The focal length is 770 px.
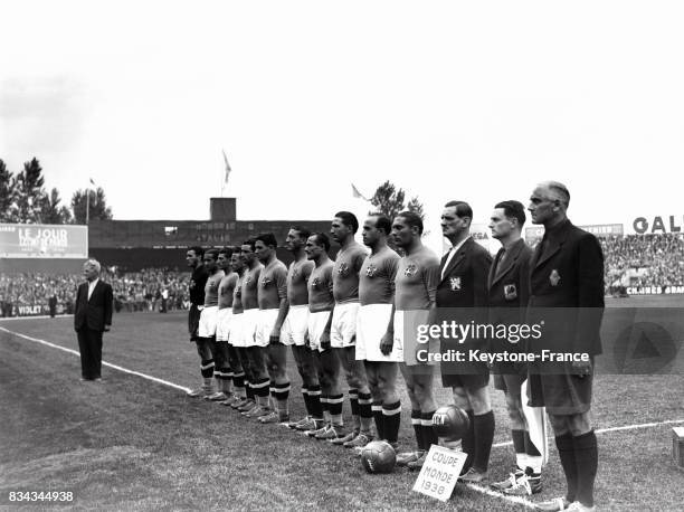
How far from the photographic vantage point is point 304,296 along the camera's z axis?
9.23m

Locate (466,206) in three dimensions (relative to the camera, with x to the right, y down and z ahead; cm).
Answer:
(107, -43, 657)

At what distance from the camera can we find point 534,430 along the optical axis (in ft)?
19.9

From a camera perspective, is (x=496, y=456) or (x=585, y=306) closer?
(x=585, y=306)

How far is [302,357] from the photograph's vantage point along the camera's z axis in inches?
359

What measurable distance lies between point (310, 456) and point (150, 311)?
4482cm

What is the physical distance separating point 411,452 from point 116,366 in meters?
11.1

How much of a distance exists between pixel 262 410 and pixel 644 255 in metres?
53.2

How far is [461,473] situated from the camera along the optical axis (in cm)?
628

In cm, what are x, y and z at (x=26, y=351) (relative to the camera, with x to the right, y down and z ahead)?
(-865, 262, 2097)

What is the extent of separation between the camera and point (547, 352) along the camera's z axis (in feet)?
17.2

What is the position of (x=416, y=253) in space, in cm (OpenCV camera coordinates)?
(68, -3, 704)

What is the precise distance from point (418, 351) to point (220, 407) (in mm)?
4989

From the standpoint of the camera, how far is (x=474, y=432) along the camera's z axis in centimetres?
638

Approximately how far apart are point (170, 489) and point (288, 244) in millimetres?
3617

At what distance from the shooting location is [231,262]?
1110 cm

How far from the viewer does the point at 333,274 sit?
828cm

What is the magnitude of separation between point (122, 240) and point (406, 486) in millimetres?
46346

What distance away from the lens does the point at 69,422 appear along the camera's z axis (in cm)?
980

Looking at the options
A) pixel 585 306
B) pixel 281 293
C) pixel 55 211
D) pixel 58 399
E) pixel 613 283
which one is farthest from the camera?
pixel 55 211

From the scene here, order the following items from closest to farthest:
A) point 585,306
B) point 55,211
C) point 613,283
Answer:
1. point 585,306
2. point 613,283
3. point 55,211

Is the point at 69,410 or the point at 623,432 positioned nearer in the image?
the point at 623,432

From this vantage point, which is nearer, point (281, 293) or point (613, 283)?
point (281, 293)
